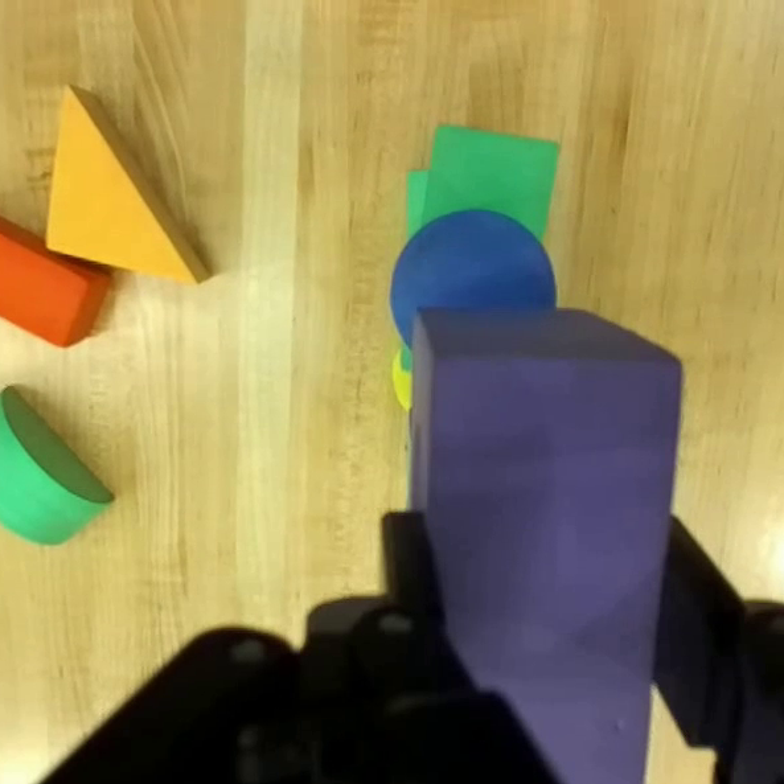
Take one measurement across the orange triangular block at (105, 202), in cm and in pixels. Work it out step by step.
Physical size ≈ 5.3 cm
Endpoints: (47, 240), (145, 177)
Size in pixels = sqrt((145 - 47)^2 + (240 - 177)^2) = 117 px
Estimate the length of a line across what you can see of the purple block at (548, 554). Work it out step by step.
Physical size ≈ 3.7 cm
Endpoints: (434, 552), (664, 557)
Size in pixels = sqrt((664 - 434)^2 + (557 - 552)^2) = 230 px
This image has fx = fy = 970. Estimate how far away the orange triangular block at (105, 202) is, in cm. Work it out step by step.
Depth = focal length * physical size / size in pixels = 970 * 5.3 / 117 = 43.9 cm
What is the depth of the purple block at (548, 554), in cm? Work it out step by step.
Depth = focal length * physical size / size in pixels = 970 * 3.7 / 230 = 15.6 cm
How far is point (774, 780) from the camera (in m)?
0.109
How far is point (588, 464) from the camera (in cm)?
15.3
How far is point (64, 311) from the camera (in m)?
0.451
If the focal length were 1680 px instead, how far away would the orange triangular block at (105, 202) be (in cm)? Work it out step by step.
Depth = focal length * physical size / size in pixels = 1680 * 5.3 / 117 = 76.1 cm
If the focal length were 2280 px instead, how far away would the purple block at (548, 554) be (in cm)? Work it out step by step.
Depth = focal length * physical size / size in pixels = 2280 * 3.7 / 230 = 36.7 cm
